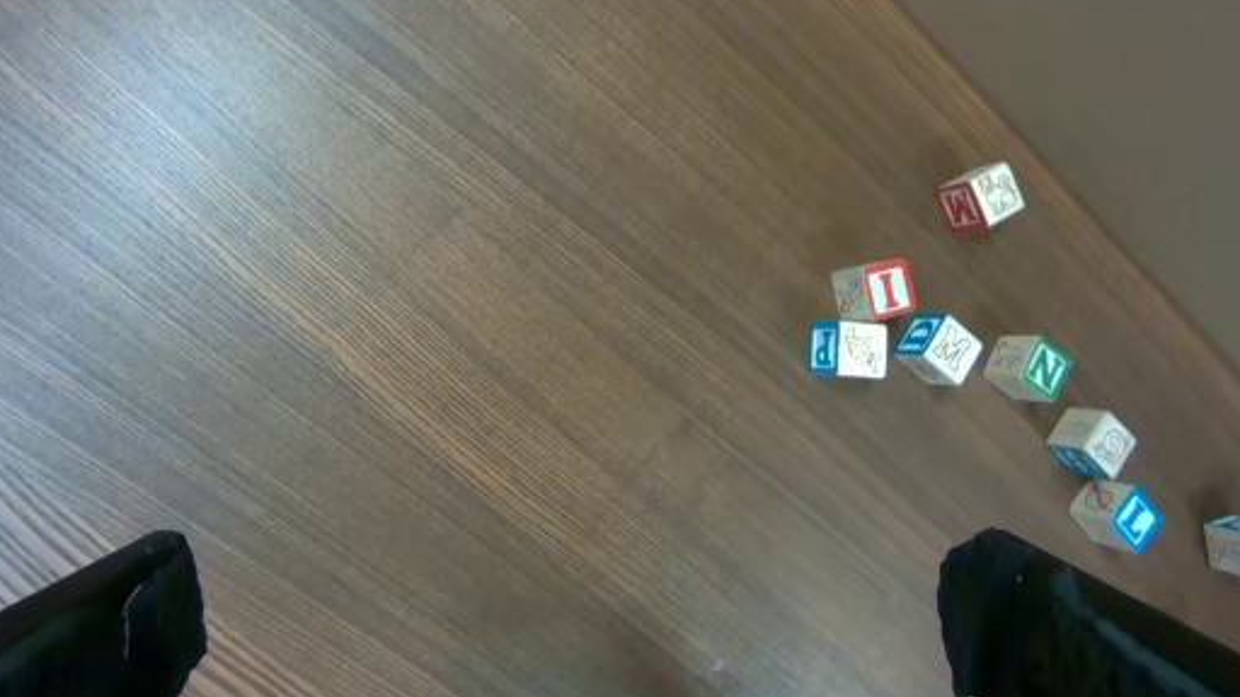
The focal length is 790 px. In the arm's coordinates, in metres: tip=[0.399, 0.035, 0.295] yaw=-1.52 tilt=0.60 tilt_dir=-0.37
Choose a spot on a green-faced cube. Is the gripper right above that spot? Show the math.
Green-faced cube: at (1028, 369)
Going straight down, the gripper lands at: (417, 411)
Error right in the image: about 0.350 m
Error up in the image: about 0.024 m
Image right, in the arm's axes = (cos(yaw), sin(yaw)) = (cos(-1.52), sin(-1.52)) = (0.051, -0.999)
Image up, in the arm's axes = (-sin(yaw), cos(yaw)) = (0.999, 0.051)
Move = error right * image right + error up * image up = 0.350 * (0.051, -0.999) + 0.024 * (0.999, 0.051) = (0.042, -0.348) m
Goal = tip + move = (0.399, 0.035) + (0.042, -0.348) = (0.441, -0.313) m
Length of the move = sqrt(0.042^2 + (-0.348)^2) = 0.351 m
Lined up (within 0.02 m)? 0.351 >= 0.02, so no
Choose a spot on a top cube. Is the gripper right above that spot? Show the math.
Top cube: at (979, 197)
Going straight down, the gripper lands at: (417, 411)
Error right in the image: about 0.317 m
Error up in the image: about 0.125 m
Image right, in the arm's axes = (cos(yaw), sin(yaw)) = (cos(-1.52), sin(-1.52)) = (0.051, -0.999)
Image up, in the arm's axes = (-sin(yaw), cos(yaw)) = (0.999, 0.051)
Move = error right * image right + error up * image up = 0.317 * (0.051, -0.999) + 0.125 * (0.999, 0.051) = (0.141, -0.310) m
Goal = tip + move = (0.399, 0.035) + (0.141, -0.310) = (0.540, -0.275) m
Length of the move = sqrt(0.141^2 + (-0.310)^2) = 0.341 m
Lined up (within 0.02 m)? 0.341 >= 0.02, so no
